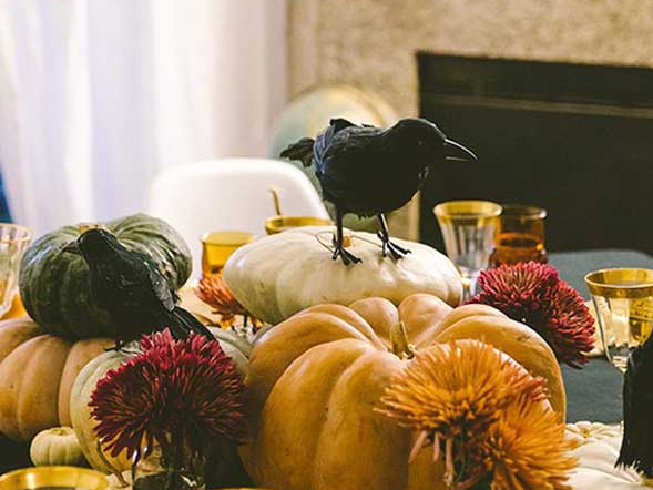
the white pumpkin at (329, 279) size along longest axis - 22 cm
distance from camera to the white pumpkin at (329, 279) - 202 cm
